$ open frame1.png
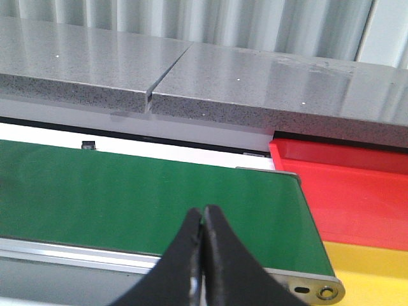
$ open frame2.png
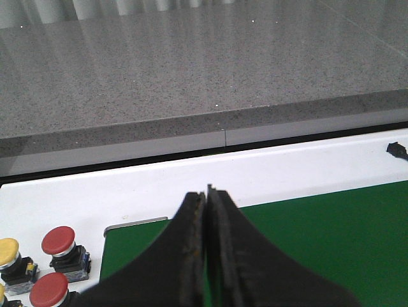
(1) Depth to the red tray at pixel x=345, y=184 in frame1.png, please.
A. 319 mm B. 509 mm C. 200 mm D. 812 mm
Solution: B
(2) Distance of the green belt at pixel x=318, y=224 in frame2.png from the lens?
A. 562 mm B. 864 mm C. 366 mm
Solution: C
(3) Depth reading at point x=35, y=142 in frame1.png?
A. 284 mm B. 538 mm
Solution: B
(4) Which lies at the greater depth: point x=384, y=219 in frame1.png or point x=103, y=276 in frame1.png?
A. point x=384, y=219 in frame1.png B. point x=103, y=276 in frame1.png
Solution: A
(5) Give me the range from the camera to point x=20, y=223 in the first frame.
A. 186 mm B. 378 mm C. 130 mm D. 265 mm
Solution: D
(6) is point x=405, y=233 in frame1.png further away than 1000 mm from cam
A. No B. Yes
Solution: A
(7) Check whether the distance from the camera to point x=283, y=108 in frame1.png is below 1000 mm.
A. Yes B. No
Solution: A
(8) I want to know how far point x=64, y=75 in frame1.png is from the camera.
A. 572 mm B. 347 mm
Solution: A
